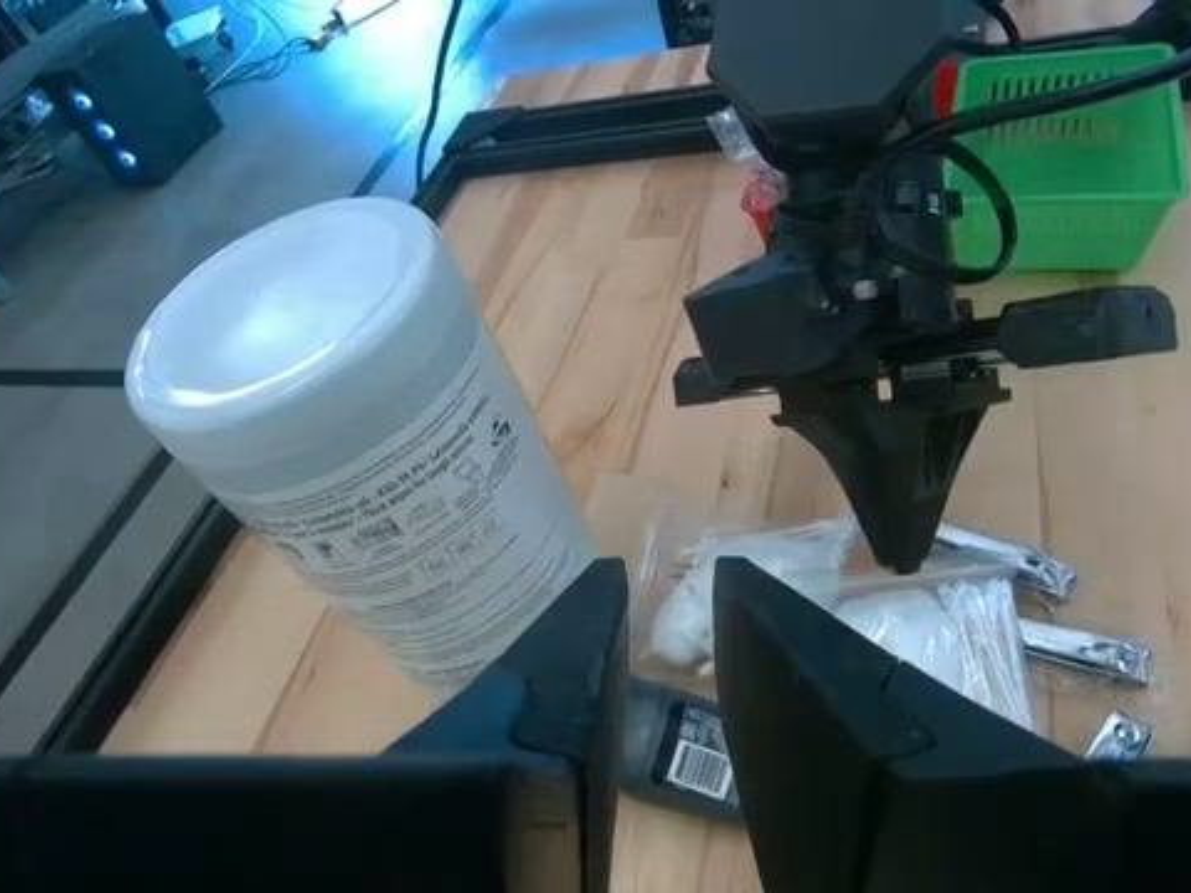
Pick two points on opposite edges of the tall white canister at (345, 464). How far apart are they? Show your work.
Real size ≈ 9.4 cm
Opposite edges: (269, 541), (485, 325)
Apparent size = √((485 − 269)² + (541 − 325)²) = 305 px
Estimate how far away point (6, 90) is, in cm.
294.6
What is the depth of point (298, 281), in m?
0.243
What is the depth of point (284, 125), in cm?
336.7
